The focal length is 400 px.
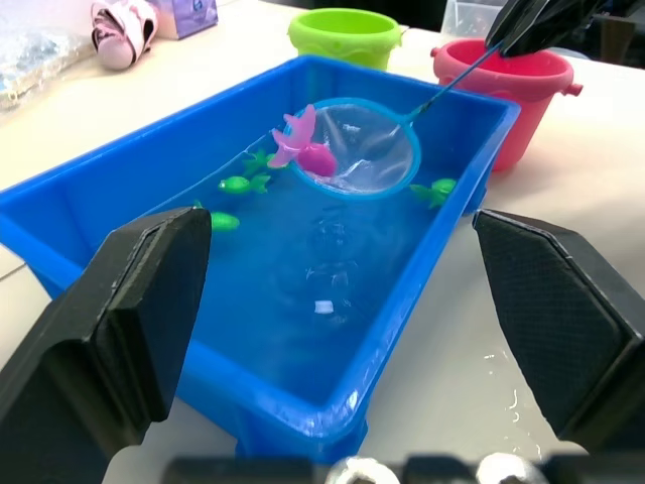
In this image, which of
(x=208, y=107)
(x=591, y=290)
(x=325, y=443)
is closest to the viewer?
(x=591, y=290)

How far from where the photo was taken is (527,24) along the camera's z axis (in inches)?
9.52

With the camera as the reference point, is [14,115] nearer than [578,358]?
No

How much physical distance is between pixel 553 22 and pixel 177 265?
0.273 m

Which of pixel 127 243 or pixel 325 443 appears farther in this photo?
pixel 325 443

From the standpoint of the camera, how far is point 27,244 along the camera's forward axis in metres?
0.158

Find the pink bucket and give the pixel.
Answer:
(504, 81)

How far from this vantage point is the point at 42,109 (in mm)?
425

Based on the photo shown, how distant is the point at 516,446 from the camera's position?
171 mm

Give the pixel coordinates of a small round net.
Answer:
[356, 152]

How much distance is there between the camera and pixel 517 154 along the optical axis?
34.8cm

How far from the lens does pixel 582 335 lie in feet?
0.206

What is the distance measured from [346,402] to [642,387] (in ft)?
0.228

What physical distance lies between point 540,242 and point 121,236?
0.076 meters

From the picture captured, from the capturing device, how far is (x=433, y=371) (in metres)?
0.198

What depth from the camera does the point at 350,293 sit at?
224 millimetres

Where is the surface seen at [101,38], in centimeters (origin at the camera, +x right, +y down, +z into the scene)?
(-28.0, -25.6, 49.4)

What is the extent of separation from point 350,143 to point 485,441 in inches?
6.99

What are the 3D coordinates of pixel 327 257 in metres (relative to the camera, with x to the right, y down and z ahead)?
(0.003, 0.010, 0.243)
